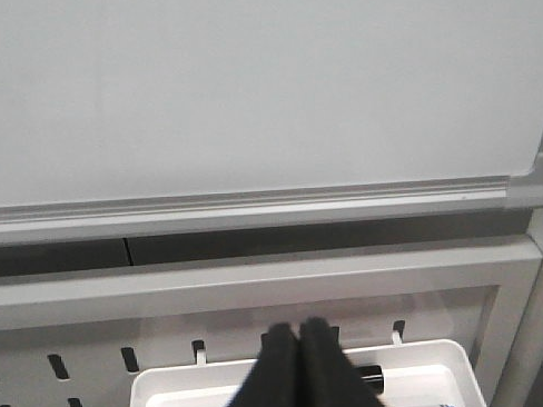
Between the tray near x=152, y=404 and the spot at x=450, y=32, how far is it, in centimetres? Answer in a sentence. It's about 25.3 centimeters.
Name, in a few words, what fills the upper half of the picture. A plain pale grey panel
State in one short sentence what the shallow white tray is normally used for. It is used for holding and organising small items.
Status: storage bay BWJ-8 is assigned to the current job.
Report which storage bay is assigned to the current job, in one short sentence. The assigned storage bay is BWJ-8.
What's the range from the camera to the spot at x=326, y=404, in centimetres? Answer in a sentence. It's about 8.0 centimeters away.
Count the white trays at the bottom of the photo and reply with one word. One
